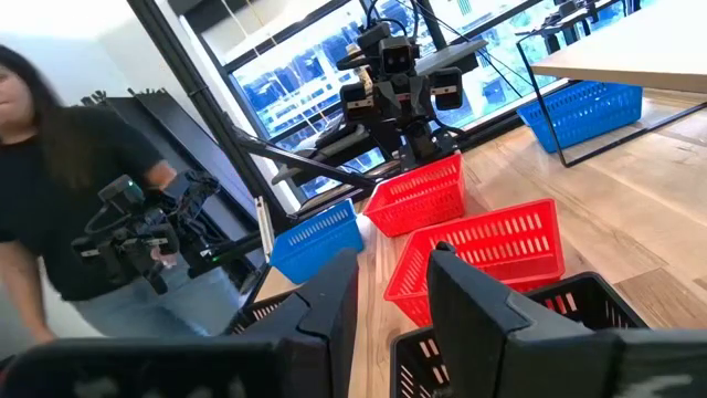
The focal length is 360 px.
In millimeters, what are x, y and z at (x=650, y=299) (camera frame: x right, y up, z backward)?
(220, -75, -269)

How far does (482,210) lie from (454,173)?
0.099 meters

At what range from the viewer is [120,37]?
7.560 ft

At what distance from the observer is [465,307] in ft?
0.251

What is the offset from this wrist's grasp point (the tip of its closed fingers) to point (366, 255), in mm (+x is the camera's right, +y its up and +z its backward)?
(1, -65, -436)

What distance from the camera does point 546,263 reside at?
348 millimetres

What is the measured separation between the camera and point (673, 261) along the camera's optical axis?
11.28 inches

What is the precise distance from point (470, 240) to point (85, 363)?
38.6 centimetres

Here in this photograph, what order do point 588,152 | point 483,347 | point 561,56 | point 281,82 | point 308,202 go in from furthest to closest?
point 281,82 > point 308,202 > point 588,152 > point 561,56 > point 483,347

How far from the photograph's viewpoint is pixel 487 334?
0.219 feet

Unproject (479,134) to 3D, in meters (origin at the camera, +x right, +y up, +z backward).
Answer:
(0.249, 0.136, -0.734)

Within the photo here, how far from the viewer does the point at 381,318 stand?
1.306 feet

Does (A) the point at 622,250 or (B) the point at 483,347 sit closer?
(B) the point at 483,347

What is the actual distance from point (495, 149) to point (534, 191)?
204 millimetres

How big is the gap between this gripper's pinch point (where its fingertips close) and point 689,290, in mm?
281

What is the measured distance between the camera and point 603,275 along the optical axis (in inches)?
12.06

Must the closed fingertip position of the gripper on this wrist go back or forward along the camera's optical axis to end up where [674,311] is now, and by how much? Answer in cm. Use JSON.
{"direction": "forward", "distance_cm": 14.3}

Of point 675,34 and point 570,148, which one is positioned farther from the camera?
point 570,148

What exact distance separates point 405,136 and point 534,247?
16.62 inches

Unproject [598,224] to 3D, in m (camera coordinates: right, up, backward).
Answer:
(0.244, -0.025, -0.363)

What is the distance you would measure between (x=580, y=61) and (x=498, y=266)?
23.1cm

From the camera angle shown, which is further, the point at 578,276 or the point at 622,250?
the point at 622,250

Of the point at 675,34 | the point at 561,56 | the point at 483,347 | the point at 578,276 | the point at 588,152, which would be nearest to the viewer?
the point at 483,347

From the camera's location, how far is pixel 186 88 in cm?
71.2

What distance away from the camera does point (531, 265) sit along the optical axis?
354 mm

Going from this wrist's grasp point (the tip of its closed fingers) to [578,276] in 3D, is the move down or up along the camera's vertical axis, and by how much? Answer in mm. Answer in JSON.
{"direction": "down", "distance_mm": 35}

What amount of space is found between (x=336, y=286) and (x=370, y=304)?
0.370 m
